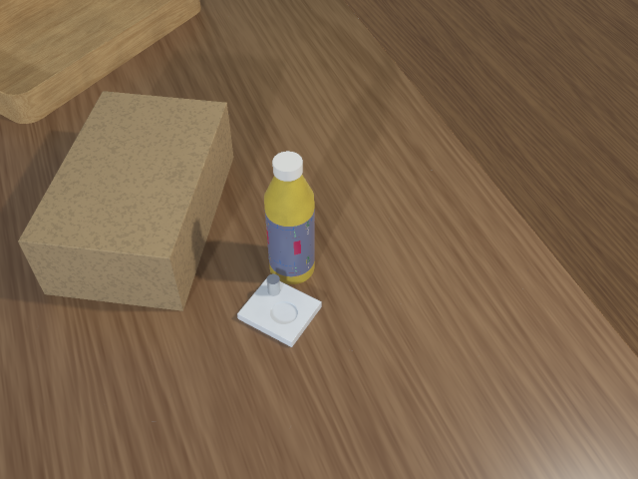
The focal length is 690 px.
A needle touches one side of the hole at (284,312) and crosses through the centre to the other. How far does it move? 1.2 inches.
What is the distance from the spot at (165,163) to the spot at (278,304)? 8.2 inches.
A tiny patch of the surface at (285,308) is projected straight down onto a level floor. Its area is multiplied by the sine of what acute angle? 89 degrees.
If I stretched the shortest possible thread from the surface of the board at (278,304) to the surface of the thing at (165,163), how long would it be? 2.5 inches.
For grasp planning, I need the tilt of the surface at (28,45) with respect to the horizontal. 0 degrees.
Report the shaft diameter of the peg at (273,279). 0.6 inches.
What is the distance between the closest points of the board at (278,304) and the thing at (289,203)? 0.2 inches.
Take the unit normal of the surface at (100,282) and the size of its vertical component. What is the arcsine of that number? 0 degrees.
